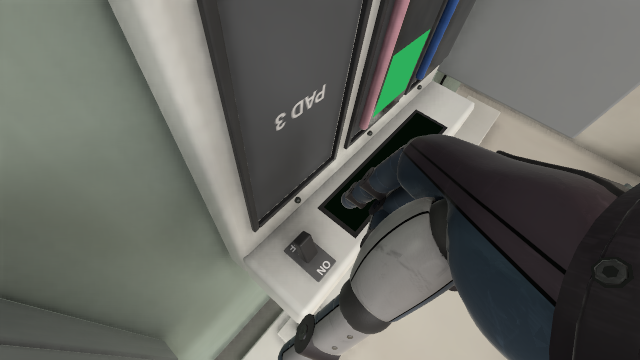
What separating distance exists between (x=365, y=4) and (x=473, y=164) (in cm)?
11.6

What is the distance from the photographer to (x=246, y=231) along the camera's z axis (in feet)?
0.676

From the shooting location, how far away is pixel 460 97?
389 millimetres

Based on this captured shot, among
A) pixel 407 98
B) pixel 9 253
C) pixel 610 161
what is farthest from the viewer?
pixel 610 161

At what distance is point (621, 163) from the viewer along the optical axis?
0.886 m

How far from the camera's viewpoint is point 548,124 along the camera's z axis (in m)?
0.428

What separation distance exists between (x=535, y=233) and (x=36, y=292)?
0.196 meters

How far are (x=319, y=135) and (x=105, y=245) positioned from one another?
0.144 m

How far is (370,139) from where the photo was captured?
0.327 meters

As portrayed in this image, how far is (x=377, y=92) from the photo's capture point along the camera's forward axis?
22.5 cm

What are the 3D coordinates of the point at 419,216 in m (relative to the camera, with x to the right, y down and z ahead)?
(0.026, 0.010, 0.074)

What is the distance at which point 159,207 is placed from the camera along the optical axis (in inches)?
6.45

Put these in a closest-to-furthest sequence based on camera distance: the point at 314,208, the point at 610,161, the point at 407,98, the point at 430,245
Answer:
the point at 430,245 < the point at 314,208 < the point at 407,98 < the point at 610,161

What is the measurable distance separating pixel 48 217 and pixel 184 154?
0.058 m

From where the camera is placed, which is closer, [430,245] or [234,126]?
[430,245]

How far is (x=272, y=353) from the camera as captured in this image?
0.485m

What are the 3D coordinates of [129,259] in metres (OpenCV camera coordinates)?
(-0.116, 0.048, 0.170)

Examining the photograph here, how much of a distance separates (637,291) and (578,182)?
2.9 centimetres

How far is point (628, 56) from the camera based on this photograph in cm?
33.2

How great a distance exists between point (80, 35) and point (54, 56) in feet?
0.033

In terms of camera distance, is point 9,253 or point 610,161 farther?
point 610,161

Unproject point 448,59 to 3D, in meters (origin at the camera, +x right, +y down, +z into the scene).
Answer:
(0.214, -0.200, 0.465)

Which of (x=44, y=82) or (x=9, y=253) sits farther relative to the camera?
(x=9, y=253)
